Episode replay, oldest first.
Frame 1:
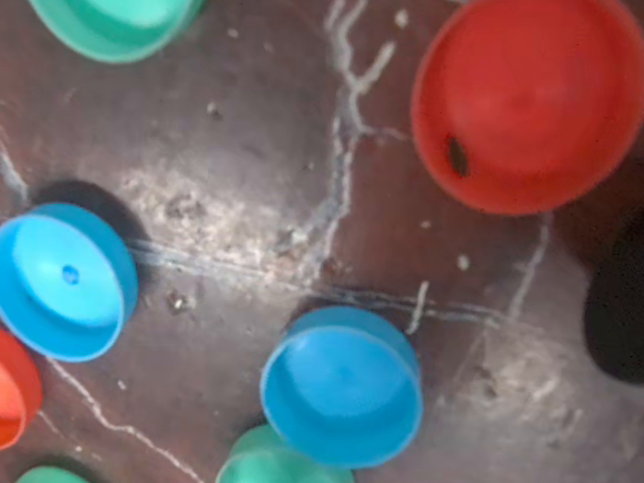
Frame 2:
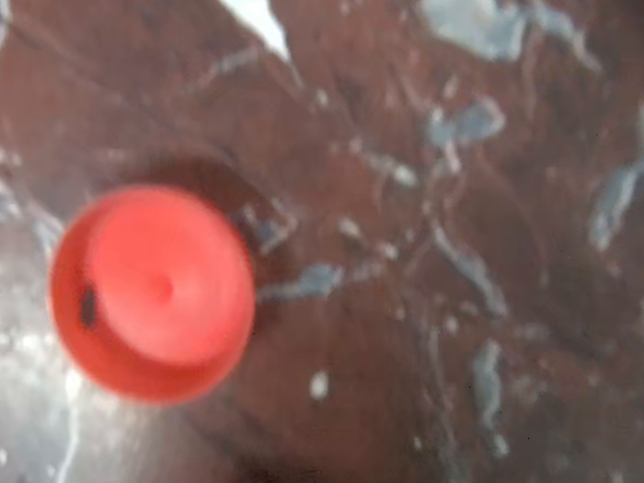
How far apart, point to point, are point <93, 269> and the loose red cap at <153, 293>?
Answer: 0.9 cm
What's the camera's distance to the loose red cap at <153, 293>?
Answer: 8.1 cm
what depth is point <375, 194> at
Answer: 8.3 cm
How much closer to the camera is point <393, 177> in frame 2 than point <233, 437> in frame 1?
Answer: 3.7 cm
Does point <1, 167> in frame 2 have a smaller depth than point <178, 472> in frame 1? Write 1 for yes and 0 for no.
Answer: 1
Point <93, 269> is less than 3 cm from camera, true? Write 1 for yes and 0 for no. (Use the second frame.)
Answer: 0
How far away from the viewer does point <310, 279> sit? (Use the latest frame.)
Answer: 8.4 cm
